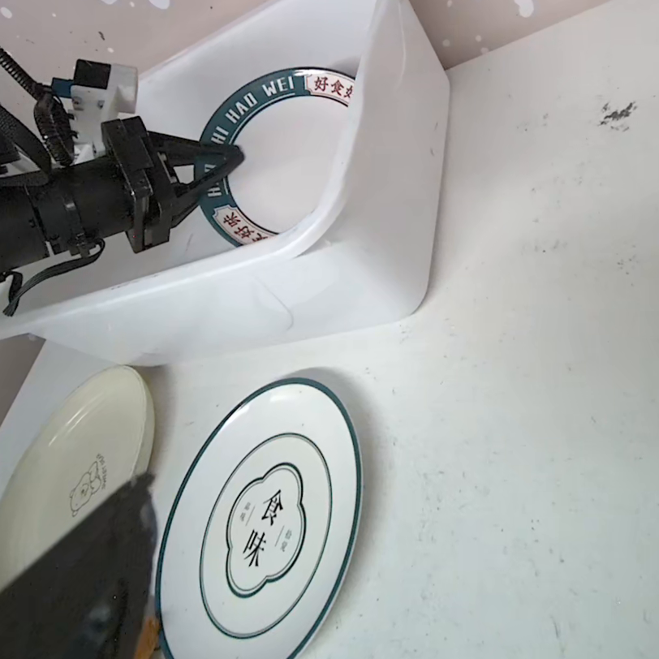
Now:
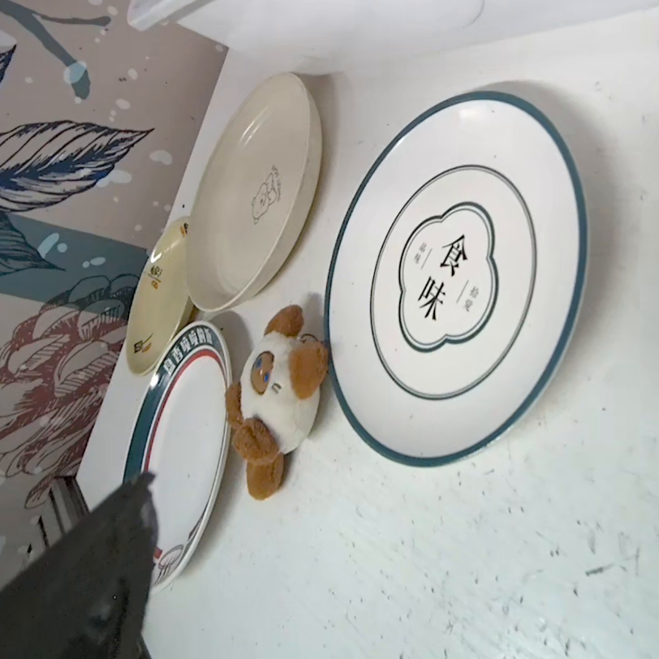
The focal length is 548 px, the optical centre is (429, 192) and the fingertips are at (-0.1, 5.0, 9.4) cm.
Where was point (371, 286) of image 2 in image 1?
[201, 550]
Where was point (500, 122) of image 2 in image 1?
[305, 400]
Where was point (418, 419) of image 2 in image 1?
[242, 657]
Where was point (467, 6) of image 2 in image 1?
[282, 319]
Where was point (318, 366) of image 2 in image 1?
[149, 639]
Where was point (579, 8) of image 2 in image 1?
[352, 322]
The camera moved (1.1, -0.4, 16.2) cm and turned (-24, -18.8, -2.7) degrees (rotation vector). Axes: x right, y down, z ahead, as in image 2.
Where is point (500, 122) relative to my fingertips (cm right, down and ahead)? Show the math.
Match in image 1: (305, 400)
Lens distortion: small, but non-square pixels can throw off triangulation
Depth ~ 28.9 cm
Right of the camera ~ 3.7 cm
Down from the camera ~ -3.4 cm
From the fingertips = (right, down, depth) - fingertips = (3.7, -3.4, 28.9) - (-0.1, 5.0, 9.4) = (3.8, -8.4, 19.5) cm
Would closing now pinch that exact spot? no
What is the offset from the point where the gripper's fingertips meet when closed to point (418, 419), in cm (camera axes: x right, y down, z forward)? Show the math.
Match in image 1: (242, 657)
Lens distortion: small, but non-square pixels can throw off triangulation
Depth ~ 27.1 cm
Right of the camera ~ -0.6 cm
Down from the camera ~ 10.5 cm
From the fingertips = (right, down, depth) - fingertips = (-0.6, 10.5, 27.1) - (-0.1, 5.0, 9.4) = (-0.5, 5.5, 17.7) cm
Would closing now pinch that exact spot? no
